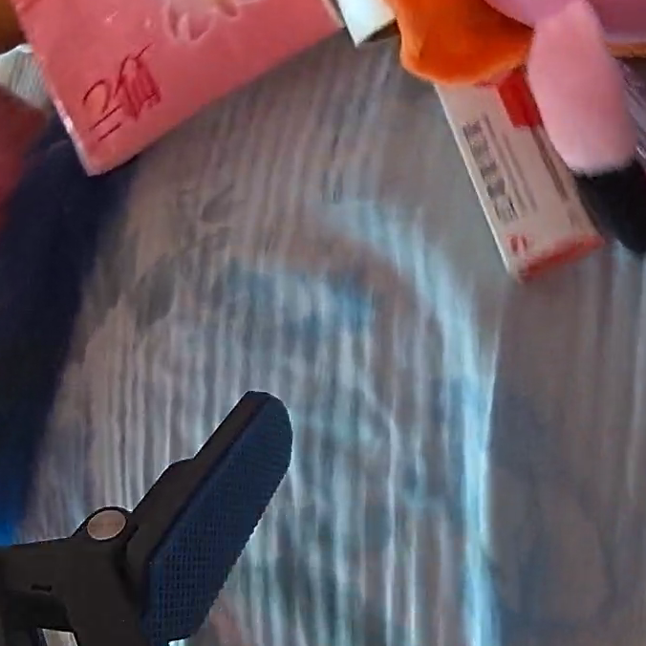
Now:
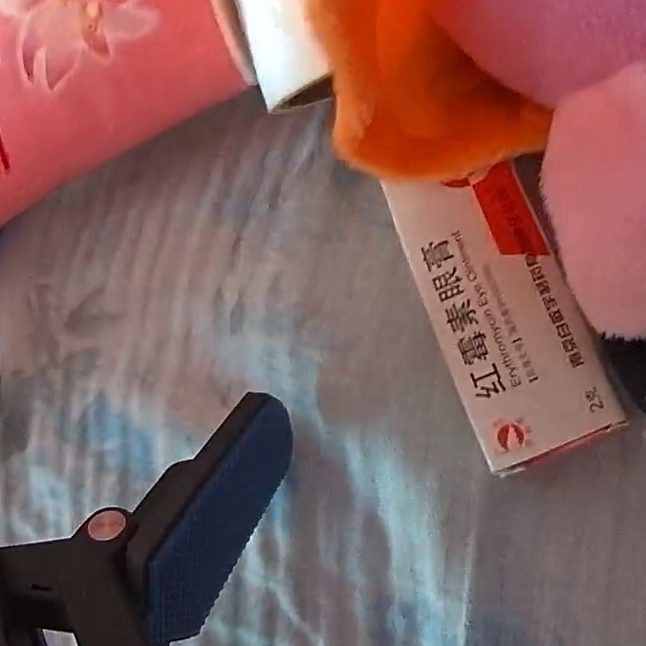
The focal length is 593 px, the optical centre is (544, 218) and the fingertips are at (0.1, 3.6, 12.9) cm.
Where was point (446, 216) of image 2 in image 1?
[479, 105]
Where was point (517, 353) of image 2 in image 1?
[525, 191]
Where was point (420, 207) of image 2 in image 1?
[461, 101]
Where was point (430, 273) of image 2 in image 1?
[468, 143]
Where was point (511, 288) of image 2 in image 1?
[521, 148]
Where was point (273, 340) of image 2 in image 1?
[364, 203]
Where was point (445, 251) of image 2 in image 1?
[478, 127]
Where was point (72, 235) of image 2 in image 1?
[204, 149]
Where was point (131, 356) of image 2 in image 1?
[256, 230]
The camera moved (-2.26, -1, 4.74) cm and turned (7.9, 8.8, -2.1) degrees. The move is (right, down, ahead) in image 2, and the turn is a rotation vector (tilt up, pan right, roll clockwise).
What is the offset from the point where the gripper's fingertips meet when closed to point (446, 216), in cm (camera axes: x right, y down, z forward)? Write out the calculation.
Match in image 1: (479, 105)
Lens distortion: small
Corrected for the turn = (479, 105) rotated by (-7.9, -8.8, 2.1) degrees = (389, 182)
Shift in x = 389 - 446 = -57 px
Pixels from centre = 389 - 544 = -155 px
Depth = (focal length × move right - pixels from centre × move ahead) / shift = (593 × (-2.26) - (-155) × 4.74) / (-57) = (-1340.18 - (-734.7)) / (-57) = -605.48 / (-57) = 10.6 cm
Right of the camera = (x - centre x) × depth / focal length = (446 - 544) × 10.6 / 593 = -1.8 cm
Down from the camera = (y - centre y) × depth / focal length = (216 - 218) × 10.6 / 593 = 0.0 cm
From the fingertips = (right, down, depth) - fingertips = (-1.8, 0.0, 10.6) - (0.1, 3.6, 12.9) = (-1.9, -3.6, -2.3) cm
Between the fingers? no
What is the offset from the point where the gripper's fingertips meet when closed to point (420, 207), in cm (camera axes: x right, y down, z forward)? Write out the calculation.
Match in image 1: (461, 101)
Lens distortion: small
Corrected for the turn = (461, 101) rotated by (-7.9, -8.8, 2.1) degrees = (371, 177)
Shift in x = 371 - 420 = -49 px
Pixels from centre = 371 - 544 = -173 px
Depth = (focal length × move right - pixels from centre × move ahead) / shift = (593 × (-2.26) - (-173) × 4.74) / (-49) = (-1340.18 - (-820.02)) / (-49) = -520.16 / (-49) = 10.6 cm
Right of the camera = (x - centre x) × depth / focal length = (420 - 544) × 10.6 / 593 = -2.2 cm
Down from the camera = (y - centre y) × depth / focal length = (207 - 218) × 10.6 / 593 = -0.2 cm
From the fingertips = (right, down, depth) - fingertips = (-2.2, -0.2, 10.6) - (0.1, 3.6, 12.9) = (-2.3, -3.8, -2.3) cm
Between the fingers? no
